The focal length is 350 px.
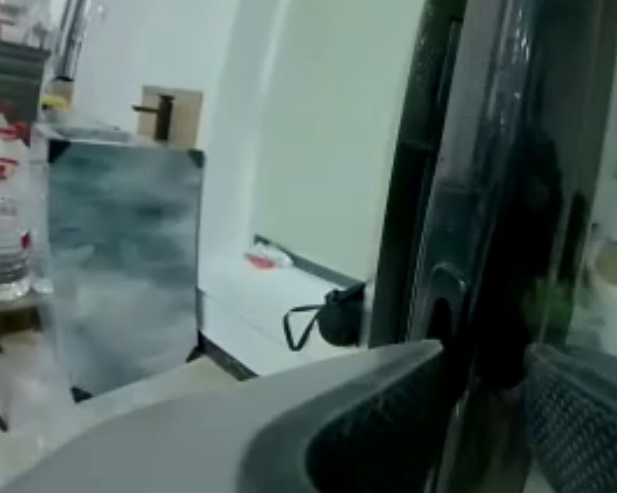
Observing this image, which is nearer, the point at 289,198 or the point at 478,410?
the point at 478,410

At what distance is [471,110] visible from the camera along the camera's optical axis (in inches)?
3.76

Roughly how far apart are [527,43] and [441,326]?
0.310 feet

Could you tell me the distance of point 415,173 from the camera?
22.1cm

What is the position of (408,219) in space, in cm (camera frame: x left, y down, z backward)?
(-6.4, -1.7, -23.1)

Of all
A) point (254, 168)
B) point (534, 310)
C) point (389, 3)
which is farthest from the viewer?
point (254, 168)

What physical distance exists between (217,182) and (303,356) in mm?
681

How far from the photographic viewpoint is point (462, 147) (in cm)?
10.0

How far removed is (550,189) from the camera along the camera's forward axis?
86 mm

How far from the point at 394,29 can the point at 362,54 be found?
14.2cm

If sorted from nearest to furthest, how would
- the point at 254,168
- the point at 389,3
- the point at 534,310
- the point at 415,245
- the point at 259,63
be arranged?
the point at 534,310
the point at 415,245
the point at 389,3
the point at 259,63
the point at 254,168

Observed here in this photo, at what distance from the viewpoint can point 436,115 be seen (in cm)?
20.7

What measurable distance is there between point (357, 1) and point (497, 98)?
124.7cm

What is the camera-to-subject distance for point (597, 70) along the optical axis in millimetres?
73

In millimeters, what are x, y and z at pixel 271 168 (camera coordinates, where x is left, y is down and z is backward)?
(151, -294, -1435)

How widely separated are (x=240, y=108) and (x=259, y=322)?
75.0cm

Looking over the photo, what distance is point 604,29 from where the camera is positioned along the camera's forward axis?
6.9cm

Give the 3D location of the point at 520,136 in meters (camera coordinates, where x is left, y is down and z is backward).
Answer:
(-0.057, -0.030, -0.082)

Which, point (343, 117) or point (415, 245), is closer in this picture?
point (415, 245)

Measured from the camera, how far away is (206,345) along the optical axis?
5.054 feet

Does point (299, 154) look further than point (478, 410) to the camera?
Yes

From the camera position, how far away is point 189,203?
1.330 m

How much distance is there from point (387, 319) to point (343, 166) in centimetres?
98.5
